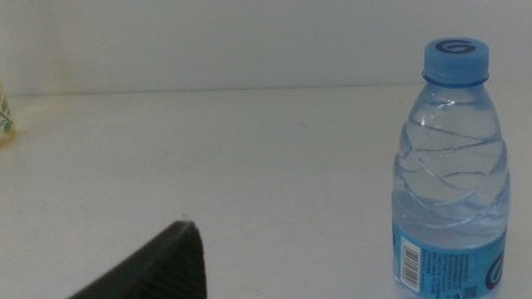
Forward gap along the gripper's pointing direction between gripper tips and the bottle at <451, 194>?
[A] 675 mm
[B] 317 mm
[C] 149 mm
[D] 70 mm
C
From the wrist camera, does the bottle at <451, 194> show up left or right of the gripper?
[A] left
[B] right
B
